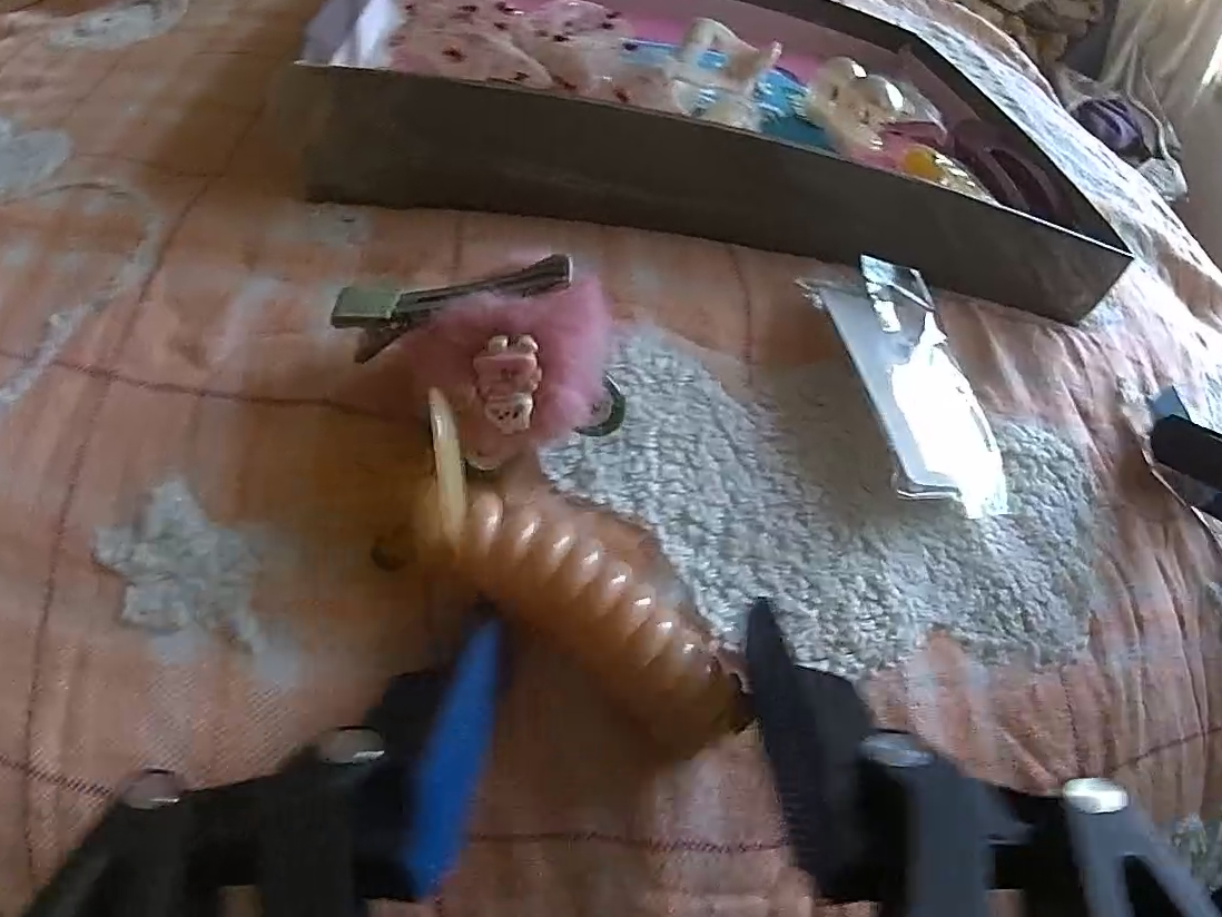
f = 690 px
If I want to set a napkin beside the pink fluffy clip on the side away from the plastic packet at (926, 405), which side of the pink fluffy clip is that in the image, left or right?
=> Left
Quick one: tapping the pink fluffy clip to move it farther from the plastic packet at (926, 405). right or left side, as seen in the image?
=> Right
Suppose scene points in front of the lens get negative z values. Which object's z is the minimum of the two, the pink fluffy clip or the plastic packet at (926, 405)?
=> The plastic packet
